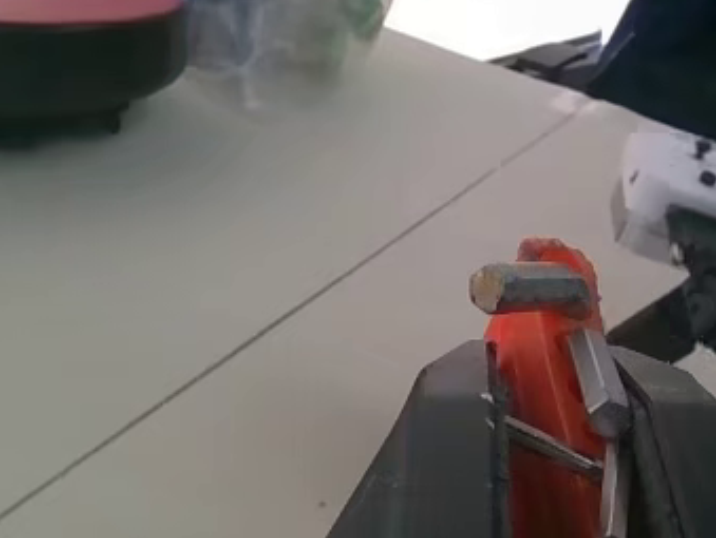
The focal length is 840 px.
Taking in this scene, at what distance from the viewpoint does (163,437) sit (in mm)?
294

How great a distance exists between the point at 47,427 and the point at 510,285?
246mm

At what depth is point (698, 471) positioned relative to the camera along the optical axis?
0.214 feet

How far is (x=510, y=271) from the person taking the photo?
8.3 cm

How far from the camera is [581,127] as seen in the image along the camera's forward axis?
0.667m

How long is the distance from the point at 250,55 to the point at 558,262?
522 millimetres

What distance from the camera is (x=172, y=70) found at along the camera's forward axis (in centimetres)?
49.8

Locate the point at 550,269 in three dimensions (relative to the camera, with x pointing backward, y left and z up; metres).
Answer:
(-0.084, -0.020, 0.000)

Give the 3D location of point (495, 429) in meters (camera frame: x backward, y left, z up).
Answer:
(-0.070, -0.012, -0.014)

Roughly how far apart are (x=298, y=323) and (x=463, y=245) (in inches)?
4.93

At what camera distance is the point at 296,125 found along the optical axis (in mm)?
553

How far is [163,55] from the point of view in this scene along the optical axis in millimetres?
484

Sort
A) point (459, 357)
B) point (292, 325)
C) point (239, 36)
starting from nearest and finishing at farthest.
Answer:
point (459, 357) → point (292, 325) → point (239, 36)

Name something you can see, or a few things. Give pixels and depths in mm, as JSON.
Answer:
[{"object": "holder", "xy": [552, 513], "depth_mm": 77}]

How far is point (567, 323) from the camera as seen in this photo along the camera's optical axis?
85 millimetres

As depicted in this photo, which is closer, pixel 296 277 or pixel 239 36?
pixel 296 277

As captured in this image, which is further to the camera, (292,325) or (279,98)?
(279,98)

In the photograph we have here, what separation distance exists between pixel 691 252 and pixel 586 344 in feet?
0.570
